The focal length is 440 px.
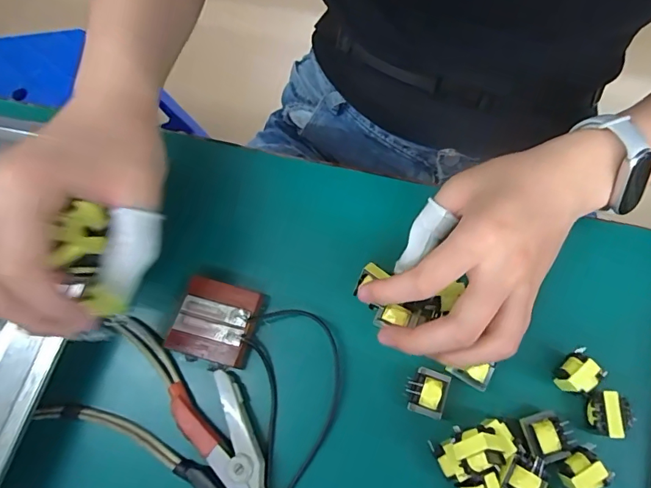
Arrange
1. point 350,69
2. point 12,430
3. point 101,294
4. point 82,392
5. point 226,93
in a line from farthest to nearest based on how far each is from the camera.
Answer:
point 226,93 → point 350,69 → point 82,392 → point 12,430 → point 101,294

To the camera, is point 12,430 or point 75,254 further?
point 12,430

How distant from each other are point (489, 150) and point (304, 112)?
0.186 m

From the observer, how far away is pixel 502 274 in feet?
0.737

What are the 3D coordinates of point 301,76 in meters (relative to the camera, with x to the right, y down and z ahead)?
(-0.024, -0.179, 0.481)

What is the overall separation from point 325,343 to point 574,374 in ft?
0.487

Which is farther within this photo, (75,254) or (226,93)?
(226,93)

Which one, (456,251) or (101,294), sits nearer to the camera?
(456,251)

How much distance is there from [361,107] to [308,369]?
0.789 ft

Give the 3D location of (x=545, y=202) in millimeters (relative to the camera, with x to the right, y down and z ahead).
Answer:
(125, -24, 238)

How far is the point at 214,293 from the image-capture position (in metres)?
0.301

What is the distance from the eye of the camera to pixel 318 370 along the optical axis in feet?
0.922

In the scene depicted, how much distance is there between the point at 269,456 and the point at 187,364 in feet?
0.259

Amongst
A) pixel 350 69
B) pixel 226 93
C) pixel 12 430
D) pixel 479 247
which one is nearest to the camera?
pixel 479 247

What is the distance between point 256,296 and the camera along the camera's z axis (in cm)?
29.3

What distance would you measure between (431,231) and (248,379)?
14.7 centimetres

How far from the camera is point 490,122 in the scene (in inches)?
14.36

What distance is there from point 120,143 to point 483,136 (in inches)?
10.81

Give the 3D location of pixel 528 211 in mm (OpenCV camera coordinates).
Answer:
(113, -18, 234)

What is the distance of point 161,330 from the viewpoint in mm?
300

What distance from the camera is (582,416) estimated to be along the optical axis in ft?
0.798

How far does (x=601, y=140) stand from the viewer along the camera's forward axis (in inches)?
9.76

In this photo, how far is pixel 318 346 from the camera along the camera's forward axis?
0.936 ft
